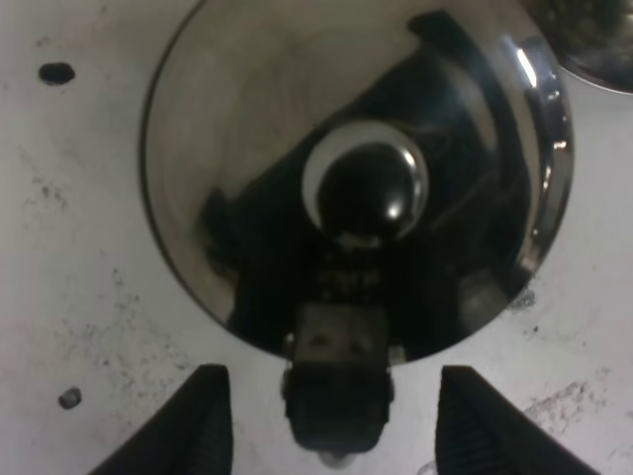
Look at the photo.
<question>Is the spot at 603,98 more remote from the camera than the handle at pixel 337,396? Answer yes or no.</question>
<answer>yes</answer>
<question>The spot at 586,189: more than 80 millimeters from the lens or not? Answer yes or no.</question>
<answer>yes</answer>
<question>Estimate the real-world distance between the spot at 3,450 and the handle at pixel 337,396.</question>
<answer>The distance is about 151 millimeters.</answer>
